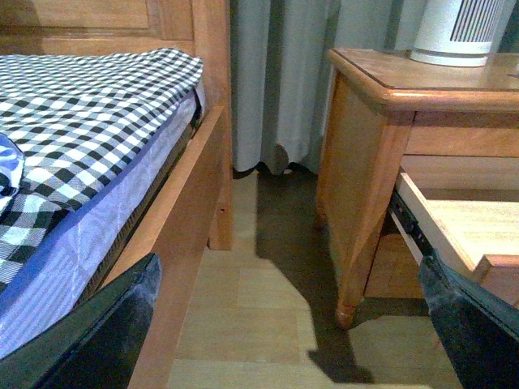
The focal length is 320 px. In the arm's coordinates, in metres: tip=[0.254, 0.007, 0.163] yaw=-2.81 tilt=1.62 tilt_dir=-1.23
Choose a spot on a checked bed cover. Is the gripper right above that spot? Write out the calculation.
Checked bed cover: pixel (79, 115)
Where the gripper would land: below the picture
Offset right in the picture: about -0.174 m
Offset up in the picture: about 0.216 m
Picture right, in the arm's axes = (cos(yaw), sin(yaw)) = (cos(-2.81), sin(-2.81)) = (-0.946, -0.326)
Picture up, in the arm's axes = (-sin(yaw), cos(yaw)) = (0.326, -0.946)
Move = offset right * picture right + offset up * picture up = -0.174 * (-0.946, -0.326) + 0.216 * (0.326, -0.946) = (0.235, -0.148) m
Target = tip + move = (0.254, 0.007) + (0.235, -0.148) = (0.489, -0.141) m
Length of the move = sqrt(0.235^2 + (-0.148)^2) = 0.278 m
Lined up (within 0.02 m)? 0.278 >= 0.02, so no
